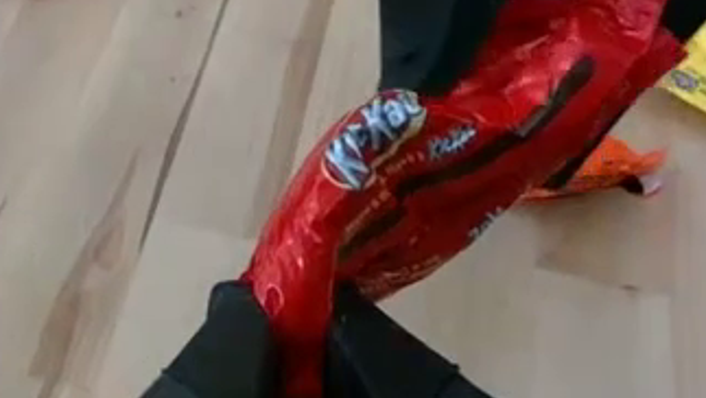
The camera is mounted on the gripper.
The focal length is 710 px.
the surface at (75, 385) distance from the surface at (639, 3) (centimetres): 19
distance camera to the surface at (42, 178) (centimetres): 25
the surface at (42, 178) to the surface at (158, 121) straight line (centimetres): 5
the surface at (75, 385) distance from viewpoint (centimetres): 21
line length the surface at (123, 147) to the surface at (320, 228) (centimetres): 18
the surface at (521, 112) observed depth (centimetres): 10
